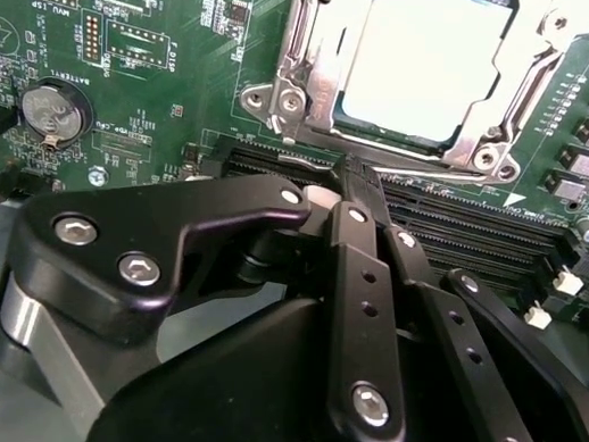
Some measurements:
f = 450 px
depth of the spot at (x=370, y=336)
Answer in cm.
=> Its depth is about 7.6cm.
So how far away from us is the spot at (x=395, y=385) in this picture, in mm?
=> Around 69mm.
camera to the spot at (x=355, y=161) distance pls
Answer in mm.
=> Its depth is about 151mm.
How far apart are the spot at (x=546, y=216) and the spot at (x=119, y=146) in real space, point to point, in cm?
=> My estimate is 16.4cm.
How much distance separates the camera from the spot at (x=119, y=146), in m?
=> The camera is 0.168m from the spot at (x=119, y=146).
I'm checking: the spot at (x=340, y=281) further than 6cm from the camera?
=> Yes.
